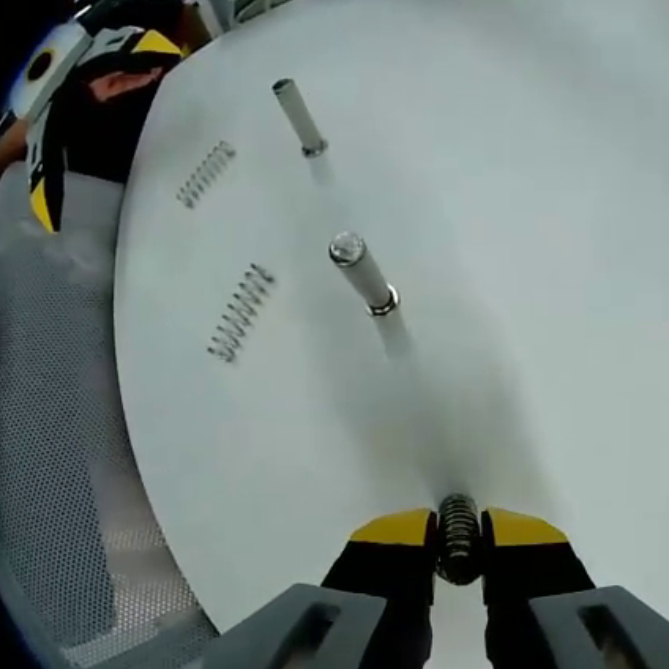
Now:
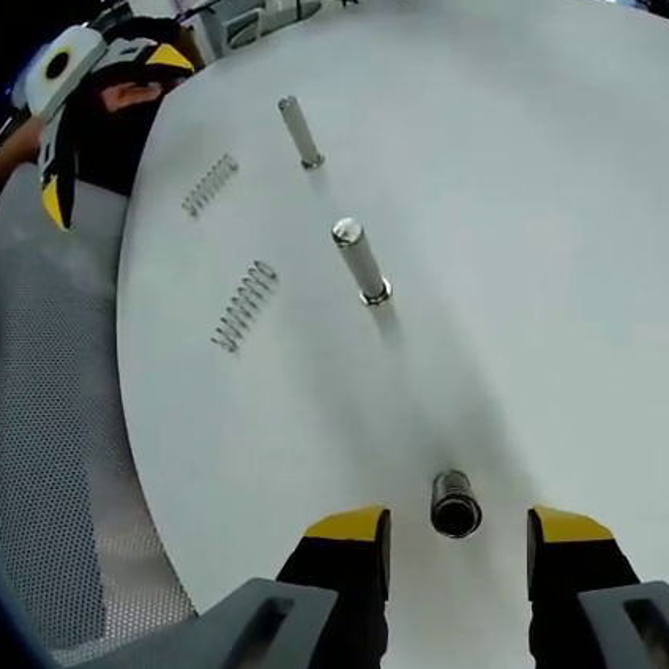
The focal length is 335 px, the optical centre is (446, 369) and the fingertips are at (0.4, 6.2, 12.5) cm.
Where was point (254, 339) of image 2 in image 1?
[253, 347]
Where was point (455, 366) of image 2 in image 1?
[467, 371]
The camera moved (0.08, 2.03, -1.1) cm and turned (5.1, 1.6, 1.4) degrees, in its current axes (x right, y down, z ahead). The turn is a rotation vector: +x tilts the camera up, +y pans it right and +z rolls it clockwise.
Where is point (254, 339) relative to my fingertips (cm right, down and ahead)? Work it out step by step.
In image 1: (253, 347)
Lens distortion: large, but it mostly cancels out here
Corrected for the turn = (253, 347) rotated by (-5.1, -1.6, -1.4) degrees = (240, 382)
Disparity in y = 382 − 339 = 43 px
Pixels from centre = 382 − 369 = 13 px
Depth = (focal length × move down − pixels from centre × move ahead) ÷ disparity = (335 × 2.03 − 13 × (-1.1)) ÷ 43 = (680.05 − (-14.3)) ÷ 43 = 694.35 ÷ 43 = 16.1 cm
Right of the camera ≈ -10.5 cm
Down from the camera ≈ -1.6 cm
Offset = (right, down, depth) − fingertips = (-10.5, -1.6, 16.1) − (0.4, 6.2, 12.5) = (-10.9, -7.8, 3.6) cm
Between the fingers? no
